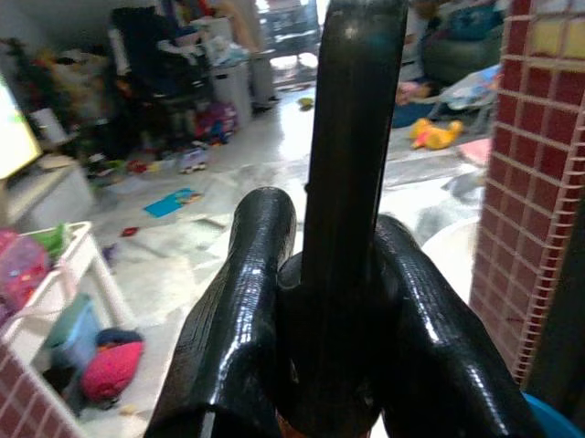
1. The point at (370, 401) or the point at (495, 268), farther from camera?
the point at (495, 268)
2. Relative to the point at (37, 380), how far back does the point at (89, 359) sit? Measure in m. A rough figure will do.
about 0.31 m
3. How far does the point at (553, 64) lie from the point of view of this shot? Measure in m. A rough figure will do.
about 0.44 m
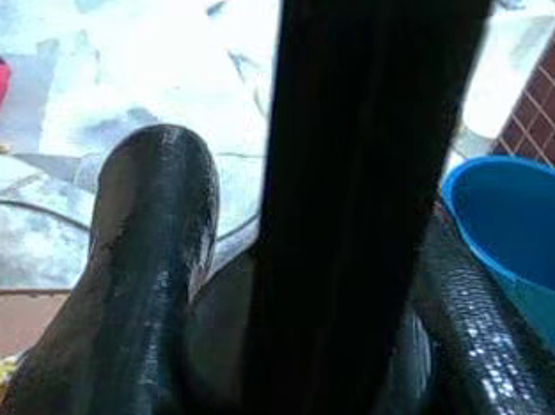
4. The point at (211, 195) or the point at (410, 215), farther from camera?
the point at (211, 195)
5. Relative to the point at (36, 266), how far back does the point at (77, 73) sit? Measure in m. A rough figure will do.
about 0.35 m
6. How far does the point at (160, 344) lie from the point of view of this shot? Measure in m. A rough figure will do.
about 0.06 m
